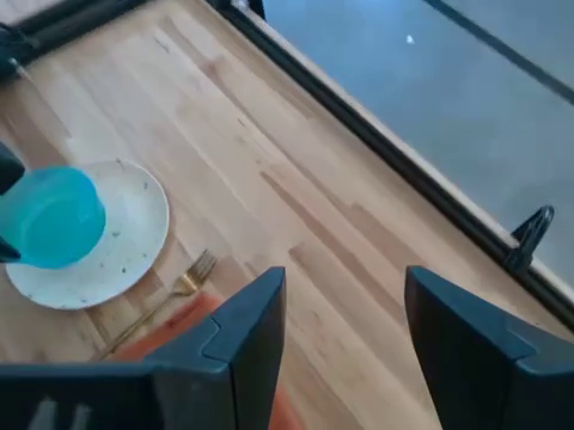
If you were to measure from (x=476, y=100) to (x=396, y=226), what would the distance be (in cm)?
161.7

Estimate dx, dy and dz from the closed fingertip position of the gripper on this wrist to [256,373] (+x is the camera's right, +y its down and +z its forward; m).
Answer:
(-0.024, 0.011, -0.036)

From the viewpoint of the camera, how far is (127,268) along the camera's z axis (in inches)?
19.39

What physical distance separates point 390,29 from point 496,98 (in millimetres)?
674

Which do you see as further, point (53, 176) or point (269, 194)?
point (269, 194)

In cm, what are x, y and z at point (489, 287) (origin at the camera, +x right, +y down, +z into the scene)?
(24.7, 8.8, 45.4)

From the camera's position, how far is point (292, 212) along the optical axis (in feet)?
1.693

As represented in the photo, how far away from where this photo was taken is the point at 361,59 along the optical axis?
1.966m

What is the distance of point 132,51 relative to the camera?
665 millimetres

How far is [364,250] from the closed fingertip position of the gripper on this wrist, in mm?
388

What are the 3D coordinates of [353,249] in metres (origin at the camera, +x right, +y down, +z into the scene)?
(0.085, 0.043, 0.488)

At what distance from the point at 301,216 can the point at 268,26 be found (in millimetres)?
353

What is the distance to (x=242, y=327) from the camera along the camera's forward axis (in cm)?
6.9

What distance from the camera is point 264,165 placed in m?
0.551

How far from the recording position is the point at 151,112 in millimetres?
606

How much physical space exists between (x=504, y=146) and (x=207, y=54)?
4.978 ft

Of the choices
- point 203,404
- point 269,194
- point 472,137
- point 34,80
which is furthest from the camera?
point 472,137

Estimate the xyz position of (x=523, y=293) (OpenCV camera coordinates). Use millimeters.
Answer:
(286, 95, 448)

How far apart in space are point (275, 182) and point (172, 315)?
8.48 inches

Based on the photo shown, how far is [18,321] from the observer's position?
0.476 meters

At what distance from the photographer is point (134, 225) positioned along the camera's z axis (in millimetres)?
520

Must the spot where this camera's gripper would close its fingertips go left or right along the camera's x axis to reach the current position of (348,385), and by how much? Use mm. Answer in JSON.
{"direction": "right", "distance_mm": 50}

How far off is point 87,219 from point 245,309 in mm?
427

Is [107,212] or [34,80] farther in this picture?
[34,80]

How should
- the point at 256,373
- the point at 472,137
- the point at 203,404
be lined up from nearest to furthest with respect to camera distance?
the point at 203,404 < the point at 256,373 < the point at 472,137

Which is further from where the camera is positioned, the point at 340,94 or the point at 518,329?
the point at 340,94

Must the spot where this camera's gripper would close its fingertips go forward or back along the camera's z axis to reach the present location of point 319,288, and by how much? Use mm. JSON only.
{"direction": "forward", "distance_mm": 361}
